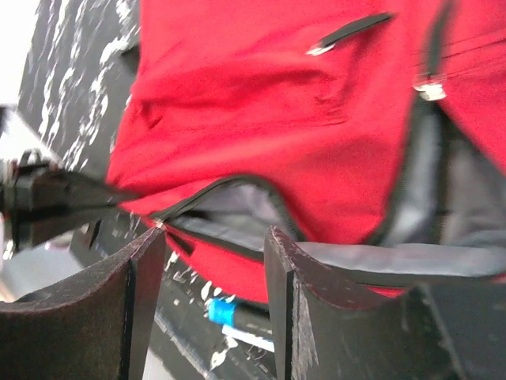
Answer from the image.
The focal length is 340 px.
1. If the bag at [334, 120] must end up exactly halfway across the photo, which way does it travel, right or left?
left
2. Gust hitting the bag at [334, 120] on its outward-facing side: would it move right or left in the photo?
left
